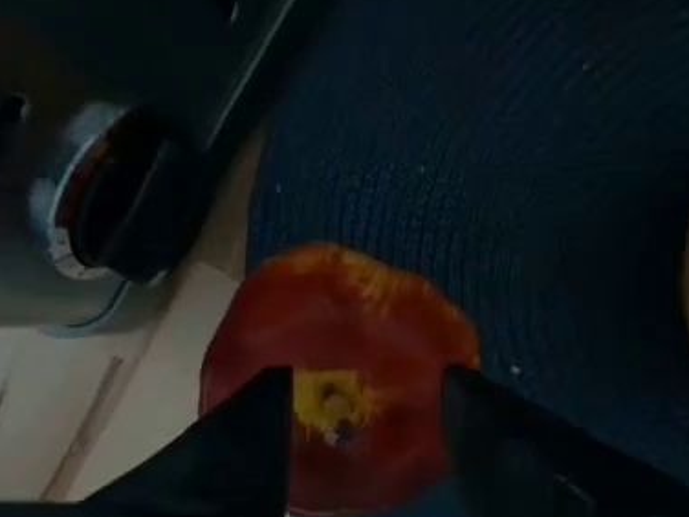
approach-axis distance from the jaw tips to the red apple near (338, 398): 0.007 meters
